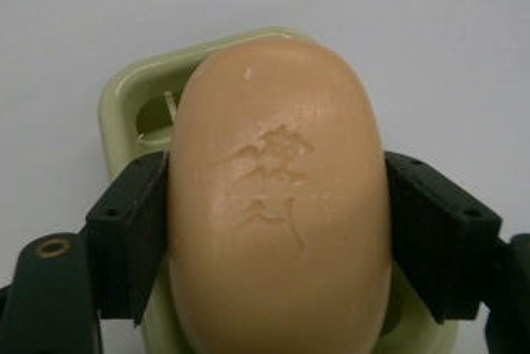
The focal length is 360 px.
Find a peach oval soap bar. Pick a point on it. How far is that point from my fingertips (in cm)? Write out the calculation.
Where the fingertips would meet: pixel (266, 180), depth ≈ 11.4 cm
Peach oval soap bar: pixel (280, 211), depth ≈ 7.6 cm
Ahead = object depth − fingertip depth = 7.6 − 11.4 = -3.8 cm
Right of the fingertips ≈ 0.0 cm
Down from the fingertips ≈ 0.4 cm
Distance = √(ahead² + right² + down²) = √((-3.8)² + 0.0² + 0.4²) = 3.8 cm
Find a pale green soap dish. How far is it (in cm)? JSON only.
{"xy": [142, 94], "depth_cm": 13.3}
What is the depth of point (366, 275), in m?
0.077
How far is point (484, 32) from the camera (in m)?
0.176
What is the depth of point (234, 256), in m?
0.074
